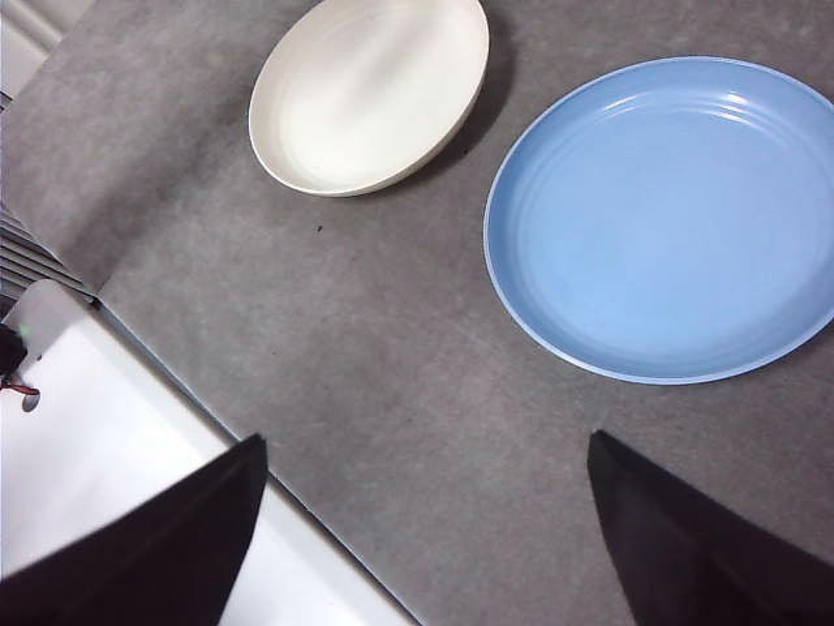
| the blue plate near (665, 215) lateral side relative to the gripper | right |
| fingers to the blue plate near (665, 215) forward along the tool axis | 9 in |
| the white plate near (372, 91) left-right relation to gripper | left |
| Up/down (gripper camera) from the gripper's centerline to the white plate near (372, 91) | up |
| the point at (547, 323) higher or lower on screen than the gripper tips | higher |
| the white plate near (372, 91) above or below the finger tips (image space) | above |
